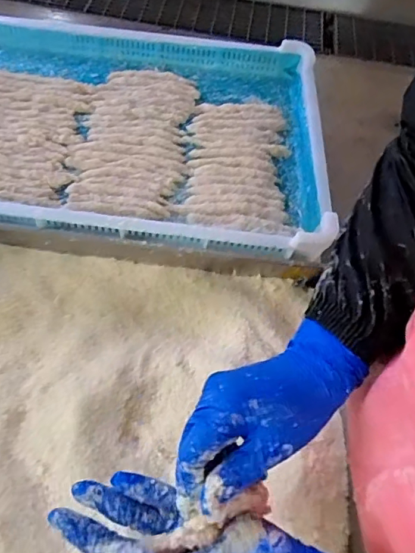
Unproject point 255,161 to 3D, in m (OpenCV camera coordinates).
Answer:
(0.064, -0.159, 0.637)

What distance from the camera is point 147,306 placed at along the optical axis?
1.858ft

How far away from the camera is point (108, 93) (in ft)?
2.21

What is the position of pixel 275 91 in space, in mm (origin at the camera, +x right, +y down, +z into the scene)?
(108, -299, 740)

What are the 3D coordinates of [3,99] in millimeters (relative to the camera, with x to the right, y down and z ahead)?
(-299, -260, 640)

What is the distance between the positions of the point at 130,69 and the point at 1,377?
0.50 metres

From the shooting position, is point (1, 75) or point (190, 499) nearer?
point (190, 499)

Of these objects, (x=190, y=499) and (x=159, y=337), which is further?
(x=159, y=337)

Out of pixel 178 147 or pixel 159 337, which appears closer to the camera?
pixel 159 337

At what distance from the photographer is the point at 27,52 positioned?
0.70 m

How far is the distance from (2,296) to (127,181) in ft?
0.68

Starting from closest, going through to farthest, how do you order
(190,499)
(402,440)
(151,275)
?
(402,440), (190,499), (151,275)

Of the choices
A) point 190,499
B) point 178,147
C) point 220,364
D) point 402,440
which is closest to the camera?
point 402,440

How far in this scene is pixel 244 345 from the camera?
1.723 ft

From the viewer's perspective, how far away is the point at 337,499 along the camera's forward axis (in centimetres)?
44.6

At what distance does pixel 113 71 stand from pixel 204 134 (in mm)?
204

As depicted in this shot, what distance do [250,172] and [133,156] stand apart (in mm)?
159

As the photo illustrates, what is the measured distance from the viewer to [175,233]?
1.737 feet

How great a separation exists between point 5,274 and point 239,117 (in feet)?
1.29

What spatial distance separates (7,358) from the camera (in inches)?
20.57

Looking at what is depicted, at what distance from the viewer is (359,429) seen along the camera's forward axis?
0.37 meters

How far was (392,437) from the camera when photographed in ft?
1.03

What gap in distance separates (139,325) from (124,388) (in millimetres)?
80
